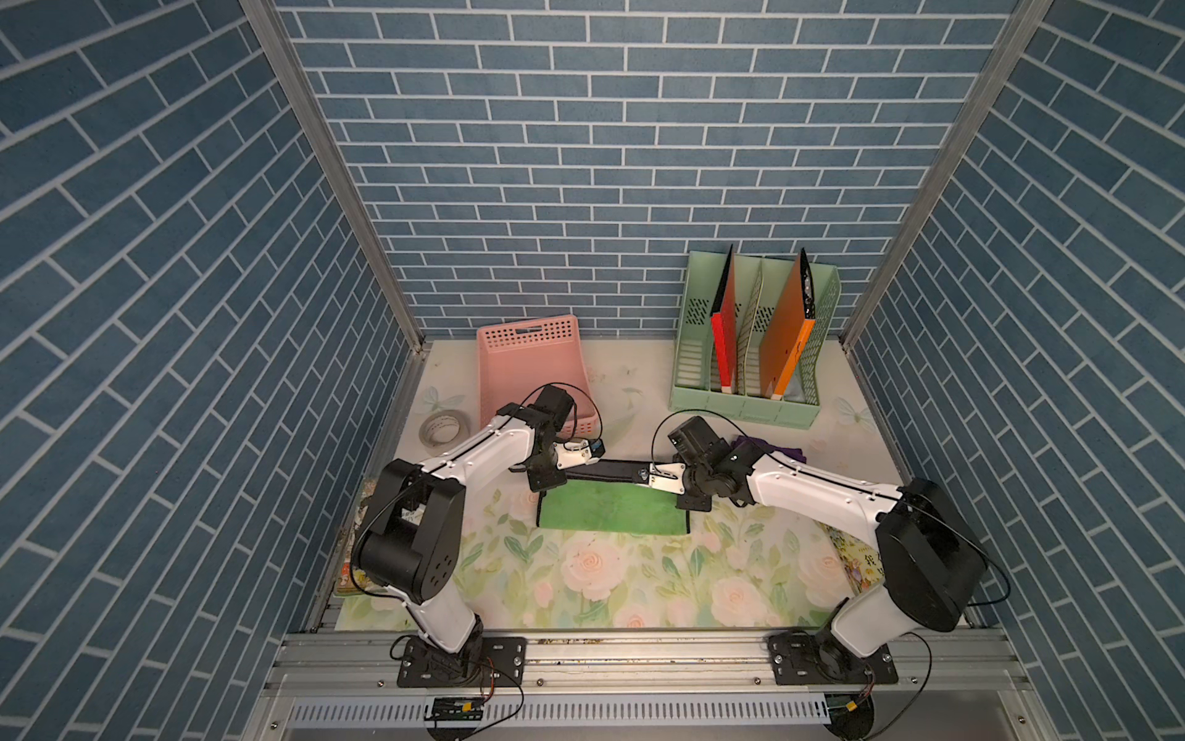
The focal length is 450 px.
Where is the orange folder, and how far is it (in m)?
(781, 354), 0.935 m
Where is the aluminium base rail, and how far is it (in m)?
(656, 685), 0.737 m
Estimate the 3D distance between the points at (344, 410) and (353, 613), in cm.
38.5
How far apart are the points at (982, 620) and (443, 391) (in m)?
1.213
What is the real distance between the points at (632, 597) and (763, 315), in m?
0.722
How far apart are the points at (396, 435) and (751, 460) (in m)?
0.820
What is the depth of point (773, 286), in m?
1.054
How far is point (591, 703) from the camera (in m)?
0.718
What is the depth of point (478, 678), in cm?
72.9
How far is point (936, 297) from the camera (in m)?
0.937
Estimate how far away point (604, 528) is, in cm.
87.8
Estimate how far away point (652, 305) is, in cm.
117.8
